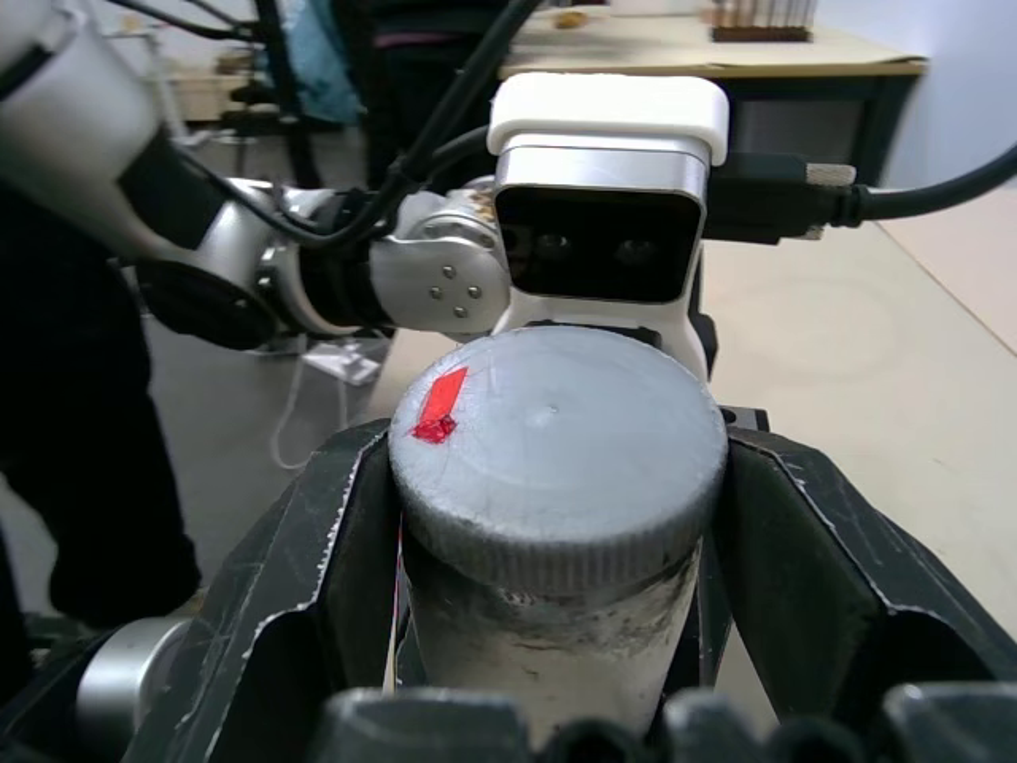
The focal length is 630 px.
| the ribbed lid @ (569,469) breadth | 44 mm |
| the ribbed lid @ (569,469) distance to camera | 82 mm |
